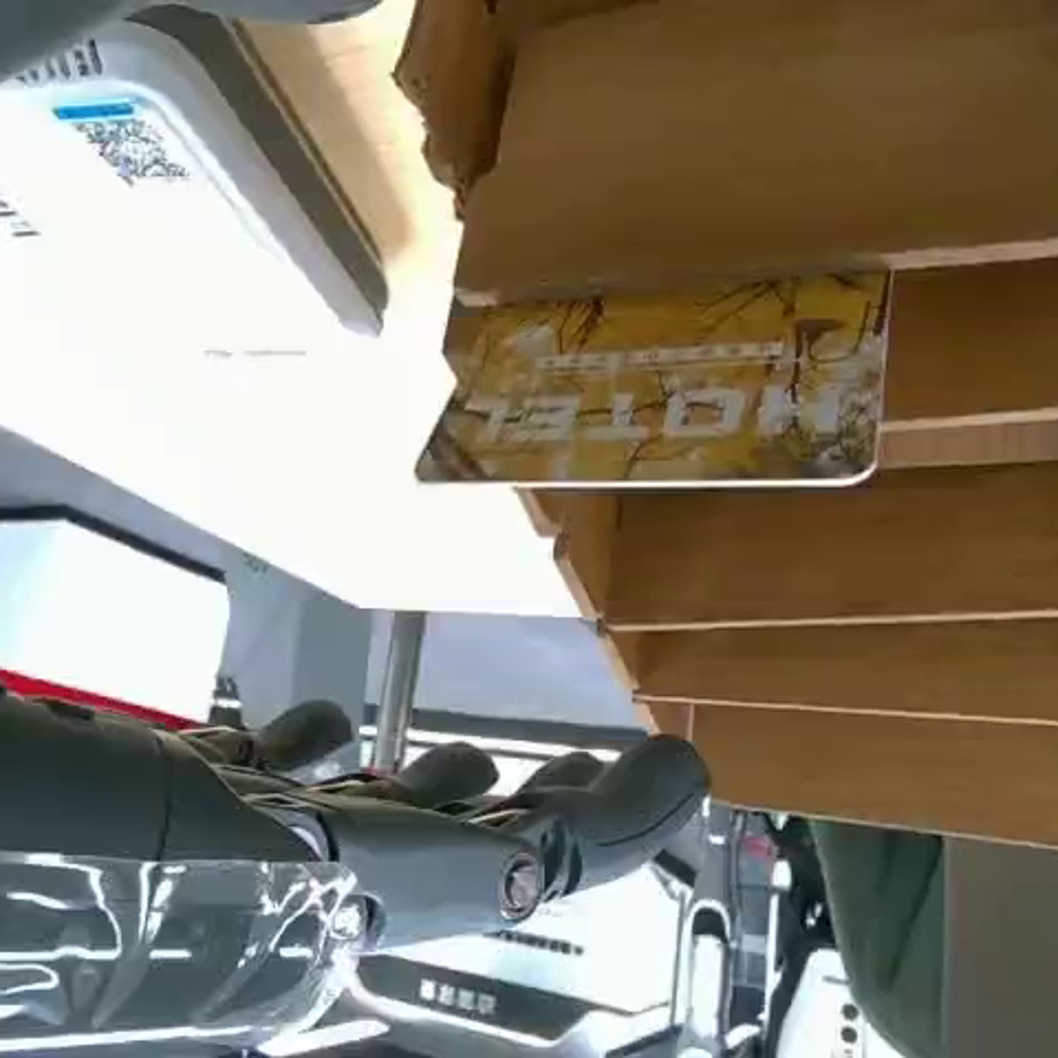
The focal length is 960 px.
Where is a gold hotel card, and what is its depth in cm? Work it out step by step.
Pixel: (664, 382)
Opposite edges: (455, 395), (883, 373)
Size in the image = √((883 − 455)² + (395 − 373)²) = 429 px
Real size ≈ 5.5 cm
Distance = focal length × real size ÷ size in the image = 960 × 5.5 ÷ 429 = 12.3 cm
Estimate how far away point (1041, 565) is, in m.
0.163
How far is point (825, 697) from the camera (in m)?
0.201
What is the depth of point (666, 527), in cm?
20.6
